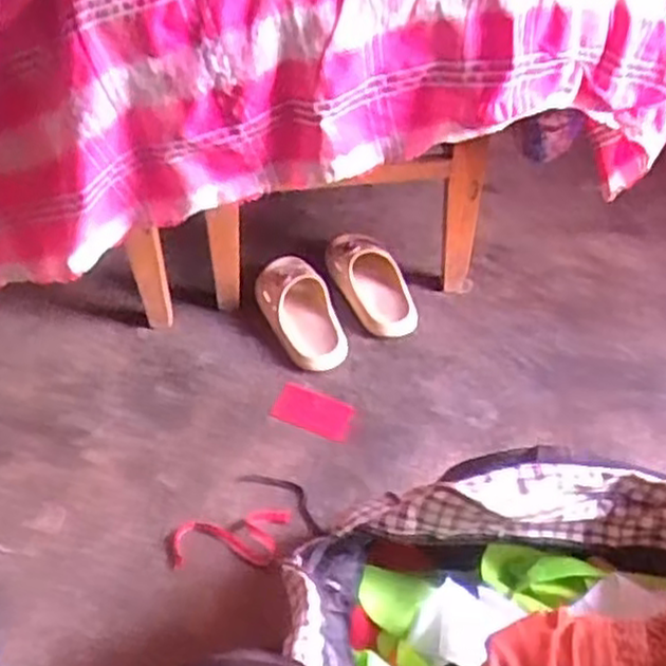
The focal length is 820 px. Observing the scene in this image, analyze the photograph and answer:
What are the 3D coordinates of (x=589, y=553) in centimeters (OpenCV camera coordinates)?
(25.3, 21.8, 82.4)

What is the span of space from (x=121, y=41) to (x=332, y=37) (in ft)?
0.695

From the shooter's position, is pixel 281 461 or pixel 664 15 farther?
pixel 281 461

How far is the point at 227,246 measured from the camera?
3.645 ft

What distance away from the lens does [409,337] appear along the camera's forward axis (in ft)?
3.829

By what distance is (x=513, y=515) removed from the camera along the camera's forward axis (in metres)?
0.778

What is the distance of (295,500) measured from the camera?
3.231ft

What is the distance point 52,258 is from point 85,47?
29.5 centimetres

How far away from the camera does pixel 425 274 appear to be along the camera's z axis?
130.9 cm

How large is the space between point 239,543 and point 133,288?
0.440 metres

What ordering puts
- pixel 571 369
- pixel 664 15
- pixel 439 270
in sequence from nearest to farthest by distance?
1. pixel 664 15
2. pixel 571 369
3. pixel 439 270

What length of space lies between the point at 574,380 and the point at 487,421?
0.466ft

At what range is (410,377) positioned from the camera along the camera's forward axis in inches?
44.51

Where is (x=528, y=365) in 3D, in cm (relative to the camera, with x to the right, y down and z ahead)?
(27.1, 4.5, 115.2)

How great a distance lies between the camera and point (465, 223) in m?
1.210

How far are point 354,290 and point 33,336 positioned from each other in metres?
0.480

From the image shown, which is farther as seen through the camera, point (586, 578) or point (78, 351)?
point (78, 351)

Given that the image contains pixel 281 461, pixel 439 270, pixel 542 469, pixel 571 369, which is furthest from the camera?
pixel 439 270

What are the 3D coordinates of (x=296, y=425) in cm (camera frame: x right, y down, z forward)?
(-4.8, 12.0, 106.5)

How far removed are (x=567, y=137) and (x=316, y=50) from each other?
14.49 inches

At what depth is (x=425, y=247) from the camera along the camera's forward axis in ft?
4.538

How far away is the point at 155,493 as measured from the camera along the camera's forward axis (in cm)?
100.2

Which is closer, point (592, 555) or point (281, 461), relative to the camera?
point (592, 555)
